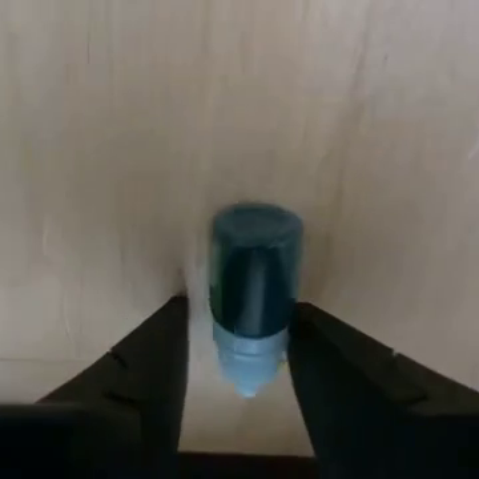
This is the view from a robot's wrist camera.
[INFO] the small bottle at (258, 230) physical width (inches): 0.7
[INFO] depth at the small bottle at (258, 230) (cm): 8.9
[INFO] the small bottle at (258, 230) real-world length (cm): 4.8
